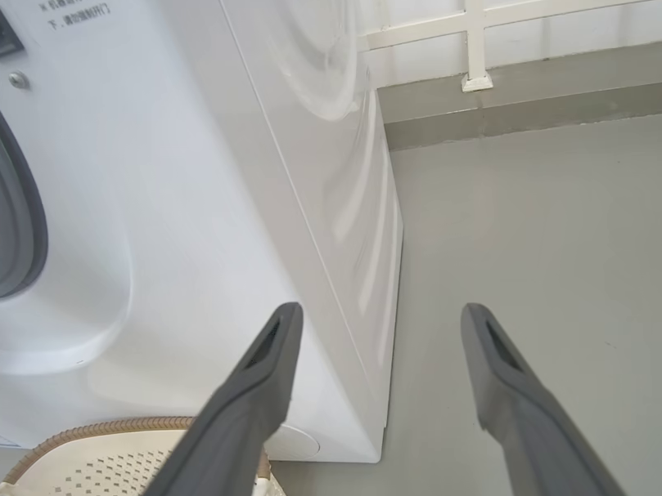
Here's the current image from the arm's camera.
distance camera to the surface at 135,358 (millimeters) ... 339
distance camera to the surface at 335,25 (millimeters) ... 362
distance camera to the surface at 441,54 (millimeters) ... 931
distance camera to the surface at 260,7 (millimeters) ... 219
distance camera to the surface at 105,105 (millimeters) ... 182
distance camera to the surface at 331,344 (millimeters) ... 304
